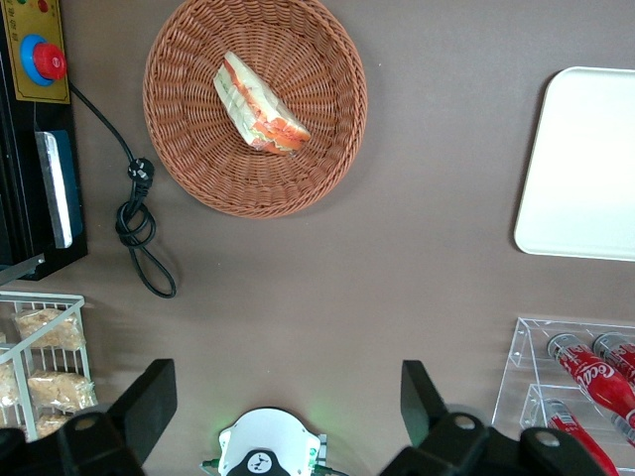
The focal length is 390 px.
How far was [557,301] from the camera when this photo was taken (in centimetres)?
61.9

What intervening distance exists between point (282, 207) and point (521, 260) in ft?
1.252

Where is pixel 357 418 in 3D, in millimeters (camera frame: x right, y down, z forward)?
(69, 323, 704)

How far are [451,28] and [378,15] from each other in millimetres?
99

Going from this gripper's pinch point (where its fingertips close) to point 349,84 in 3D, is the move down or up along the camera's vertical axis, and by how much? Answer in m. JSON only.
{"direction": "up", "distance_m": 0.257}

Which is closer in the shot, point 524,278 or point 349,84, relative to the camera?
point 349,84

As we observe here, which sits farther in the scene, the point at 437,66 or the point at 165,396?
the point at 437,66

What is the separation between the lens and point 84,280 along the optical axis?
2.103 ft

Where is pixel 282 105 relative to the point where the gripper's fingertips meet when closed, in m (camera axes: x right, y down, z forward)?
(-0.035, -0.222, 0.310)

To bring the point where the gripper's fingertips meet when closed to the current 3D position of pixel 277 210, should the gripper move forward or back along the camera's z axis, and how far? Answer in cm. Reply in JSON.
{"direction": "forward", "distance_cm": 37.3}

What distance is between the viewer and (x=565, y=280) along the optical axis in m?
0.608

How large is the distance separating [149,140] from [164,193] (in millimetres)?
81

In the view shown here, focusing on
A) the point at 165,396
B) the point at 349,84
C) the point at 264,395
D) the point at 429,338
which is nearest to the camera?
the point at 165,396

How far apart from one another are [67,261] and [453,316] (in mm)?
606

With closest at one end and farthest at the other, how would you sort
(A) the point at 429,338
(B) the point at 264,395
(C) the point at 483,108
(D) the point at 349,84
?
(D) the point at 349,84, (C) the point at 483,108, (A) the point at 429,338, (B) the point at 264,395

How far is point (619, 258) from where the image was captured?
0.591m

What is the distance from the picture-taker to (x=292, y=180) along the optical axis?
0.560m

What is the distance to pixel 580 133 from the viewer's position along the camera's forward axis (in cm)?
53.8

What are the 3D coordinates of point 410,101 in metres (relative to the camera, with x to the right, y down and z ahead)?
(0.126, -0.199, 0.538)

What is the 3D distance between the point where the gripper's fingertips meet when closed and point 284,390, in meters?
0.572

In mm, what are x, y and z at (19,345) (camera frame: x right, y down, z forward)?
(-407, 139, 518)

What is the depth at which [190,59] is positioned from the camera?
51.8 cm

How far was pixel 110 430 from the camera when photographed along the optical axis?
103mm

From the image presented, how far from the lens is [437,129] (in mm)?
548

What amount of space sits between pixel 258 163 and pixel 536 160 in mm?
402

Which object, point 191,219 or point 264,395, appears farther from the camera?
point 264,395

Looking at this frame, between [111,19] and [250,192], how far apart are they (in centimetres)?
29.8
